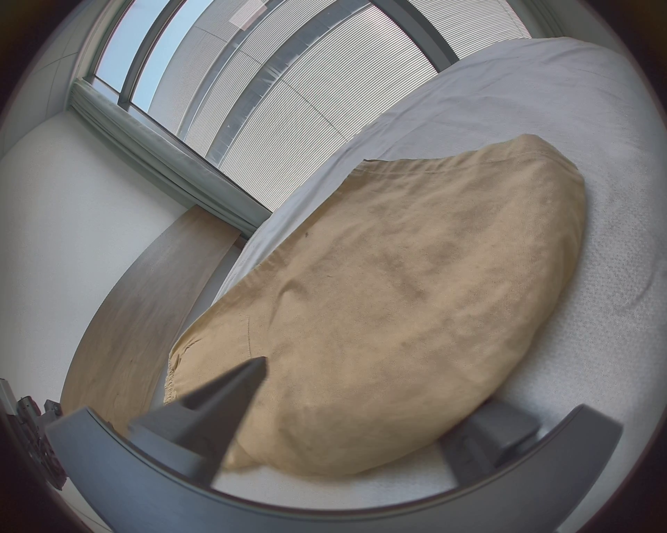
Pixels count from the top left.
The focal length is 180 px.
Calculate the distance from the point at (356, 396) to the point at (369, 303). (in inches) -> Roughly 1.8 in in a straight line.
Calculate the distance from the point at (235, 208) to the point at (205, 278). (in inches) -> Roughly 18.7 in in a straight line.
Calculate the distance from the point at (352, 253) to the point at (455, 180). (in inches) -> Roughly 3.6 in in a straight line.
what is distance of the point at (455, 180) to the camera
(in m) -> I'd say 0.098 m.
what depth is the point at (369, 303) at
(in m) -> 0.096 m, roughly.
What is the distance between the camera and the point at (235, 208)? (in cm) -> Maybe 103.5 cm.
